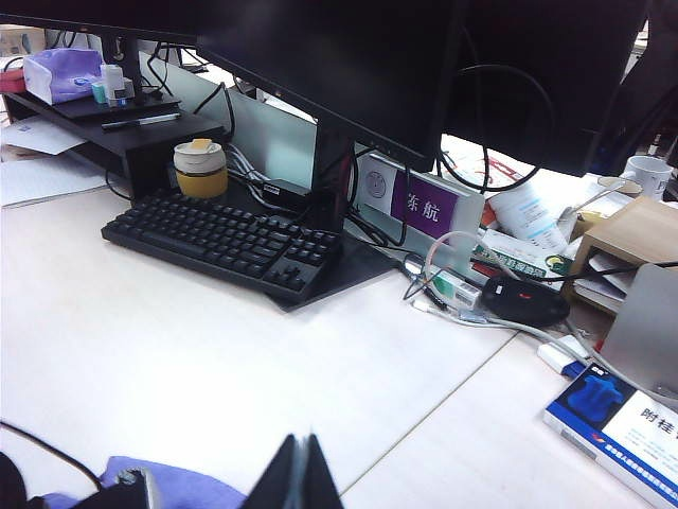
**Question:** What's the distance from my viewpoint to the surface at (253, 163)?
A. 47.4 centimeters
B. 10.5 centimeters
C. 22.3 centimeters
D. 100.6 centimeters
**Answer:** D

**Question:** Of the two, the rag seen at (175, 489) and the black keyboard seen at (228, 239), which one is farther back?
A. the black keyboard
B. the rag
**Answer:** A

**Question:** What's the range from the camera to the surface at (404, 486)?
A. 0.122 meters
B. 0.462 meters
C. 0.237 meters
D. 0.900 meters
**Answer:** B

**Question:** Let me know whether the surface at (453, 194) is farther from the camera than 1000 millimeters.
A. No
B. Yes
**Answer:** A

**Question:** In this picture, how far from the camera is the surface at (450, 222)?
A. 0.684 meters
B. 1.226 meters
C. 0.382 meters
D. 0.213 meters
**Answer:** A

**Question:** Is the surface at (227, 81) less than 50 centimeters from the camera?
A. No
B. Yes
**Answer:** A

